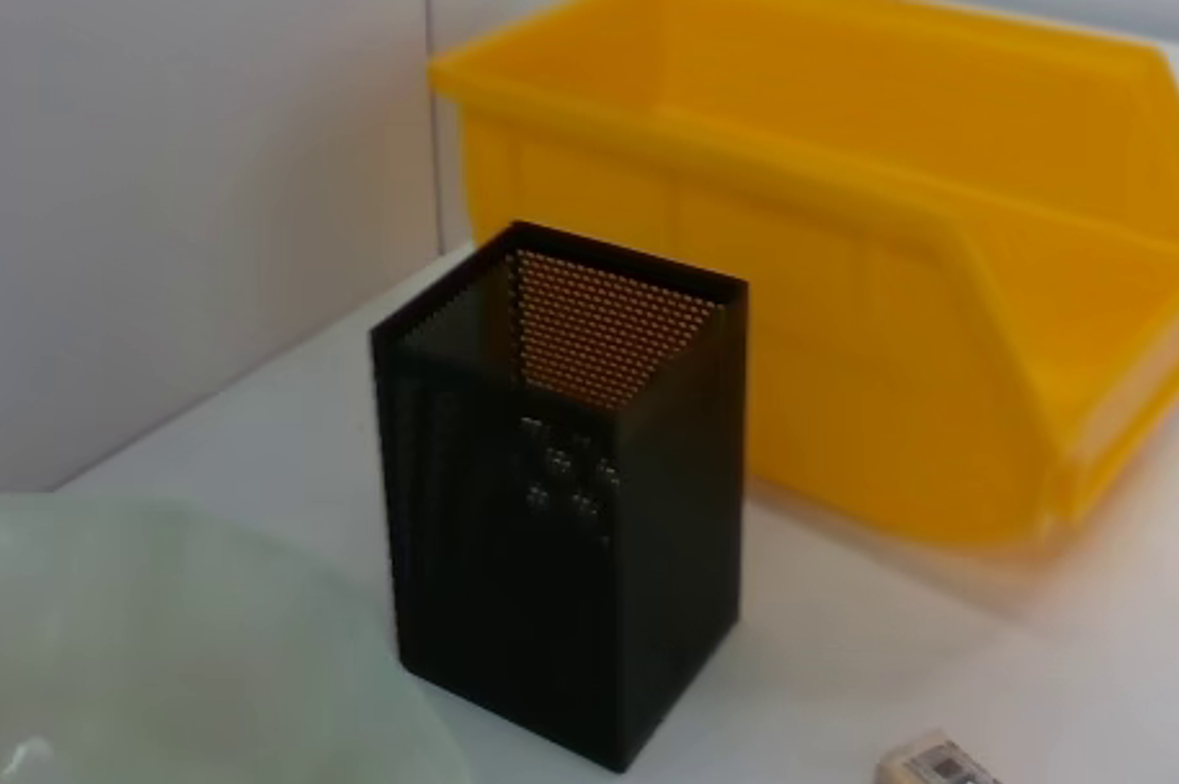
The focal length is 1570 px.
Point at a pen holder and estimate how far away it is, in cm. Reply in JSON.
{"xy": [568, 527], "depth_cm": 37.4}
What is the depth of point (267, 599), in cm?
40.5
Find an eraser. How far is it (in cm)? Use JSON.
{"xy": [953, 769], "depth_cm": 38.2}
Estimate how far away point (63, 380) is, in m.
0.497
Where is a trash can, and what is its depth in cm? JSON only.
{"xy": [850, 246], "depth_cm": 42.7}
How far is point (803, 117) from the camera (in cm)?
56.6
